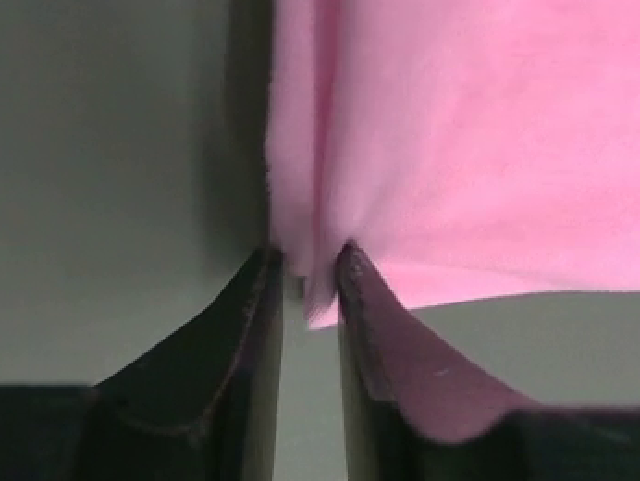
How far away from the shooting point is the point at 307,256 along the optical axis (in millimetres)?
148

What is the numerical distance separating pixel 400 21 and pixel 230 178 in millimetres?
46

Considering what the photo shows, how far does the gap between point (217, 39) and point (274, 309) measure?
0.156 feet

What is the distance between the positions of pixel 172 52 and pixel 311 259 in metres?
0.050

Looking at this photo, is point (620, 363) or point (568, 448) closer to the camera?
point (568, 448)

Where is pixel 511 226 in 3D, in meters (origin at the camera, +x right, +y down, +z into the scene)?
(0.039, -0.003, 0.149)

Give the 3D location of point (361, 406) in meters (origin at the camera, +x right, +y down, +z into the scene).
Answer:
(0.005, 0.019, 0.087)

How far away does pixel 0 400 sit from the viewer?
0.114 ft

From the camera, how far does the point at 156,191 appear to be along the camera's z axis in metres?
0.137

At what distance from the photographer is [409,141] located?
0.129 m

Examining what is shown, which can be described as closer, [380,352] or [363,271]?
[380,352]

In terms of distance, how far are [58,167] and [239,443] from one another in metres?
0.073

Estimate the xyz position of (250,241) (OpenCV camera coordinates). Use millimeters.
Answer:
(-14, 0, 149)

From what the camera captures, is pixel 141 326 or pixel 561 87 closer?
pixel 561 87

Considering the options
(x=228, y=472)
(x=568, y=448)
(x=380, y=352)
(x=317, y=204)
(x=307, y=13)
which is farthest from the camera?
(x=317, y=204)

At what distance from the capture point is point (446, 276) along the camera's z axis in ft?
0.509

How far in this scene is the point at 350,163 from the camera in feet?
0.427

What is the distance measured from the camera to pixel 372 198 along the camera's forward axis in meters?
0.136

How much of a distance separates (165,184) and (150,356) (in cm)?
5.2

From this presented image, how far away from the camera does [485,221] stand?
0.477 feet

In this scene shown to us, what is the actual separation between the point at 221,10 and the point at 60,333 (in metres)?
0.074

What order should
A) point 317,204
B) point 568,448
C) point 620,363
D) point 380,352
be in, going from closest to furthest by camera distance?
point 568,448
point 380,352
point 317,204
point 620,363

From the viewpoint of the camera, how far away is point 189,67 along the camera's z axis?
12.5 cm
